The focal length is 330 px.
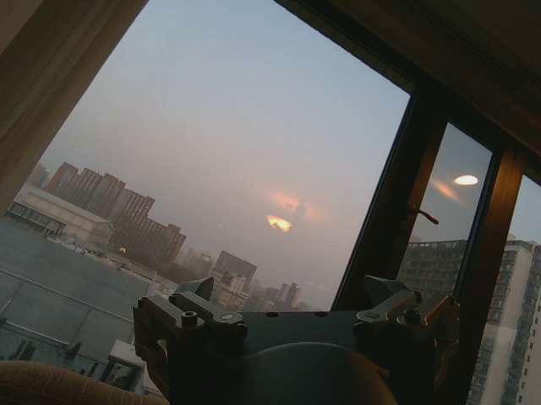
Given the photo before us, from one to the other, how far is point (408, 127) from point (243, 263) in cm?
91.8

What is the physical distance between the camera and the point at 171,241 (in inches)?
44.65

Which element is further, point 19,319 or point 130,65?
point 130,65

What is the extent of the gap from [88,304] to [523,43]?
5.822ft

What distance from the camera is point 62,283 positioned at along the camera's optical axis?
1.030 m

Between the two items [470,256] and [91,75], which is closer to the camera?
[91,75]

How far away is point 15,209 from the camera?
1010 mm

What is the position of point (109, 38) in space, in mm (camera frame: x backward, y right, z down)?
(-870, -432, -439)

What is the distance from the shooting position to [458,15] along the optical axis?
1.330 m

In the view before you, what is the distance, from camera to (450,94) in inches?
58.68

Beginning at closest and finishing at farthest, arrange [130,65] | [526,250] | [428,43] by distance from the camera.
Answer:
[130,65], [428,43], [526,250]

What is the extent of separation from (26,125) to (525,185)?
2.073m

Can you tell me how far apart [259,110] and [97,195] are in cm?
64.6

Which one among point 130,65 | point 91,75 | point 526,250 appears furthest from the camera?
point 526,250

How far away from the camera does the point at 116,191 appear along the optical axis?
3.612 ft

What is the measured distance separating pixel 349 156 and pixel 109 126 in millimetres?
906

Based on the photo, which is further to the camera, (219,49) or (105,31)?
(219,49)

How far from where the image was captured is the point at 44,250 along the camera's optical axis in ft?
3.359

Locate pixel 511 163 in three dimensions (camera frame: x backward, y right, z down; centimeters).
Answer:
(-159.4, 113.1, -20.3)

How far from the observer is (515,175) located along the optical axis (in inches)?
62.70

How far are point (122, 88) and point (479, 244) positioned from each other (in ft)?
5.199

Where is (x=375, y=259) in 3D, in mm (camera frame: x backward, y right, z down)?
(-1315, 398, 211)

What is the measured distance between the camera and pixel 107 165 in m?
1.101
